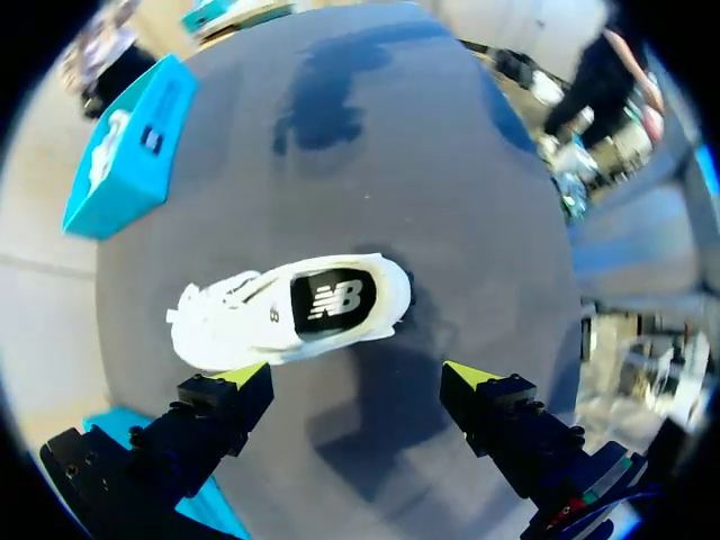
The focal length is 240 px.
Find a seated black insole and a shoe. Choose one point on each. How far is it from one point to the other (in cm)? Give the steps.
Seated black insole: pixel (335, 298), depth ≈ 22.9 cm
Shoe: pixel (300, 309), depth ≈ 23.0 cm
Difference in the image plane ≈ 3.7 cm
Depth difference = 23.0 - 22.9 = 0.1 cm
Total distance = sqrt(difference in the image plane^2 + depth difference^2) = sqrt(3.7^2 + 0.1^2) = 3.7 cm
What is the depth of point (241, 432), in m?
0.062
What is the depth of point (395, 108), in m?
0.294
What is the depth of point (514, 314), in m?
0.254
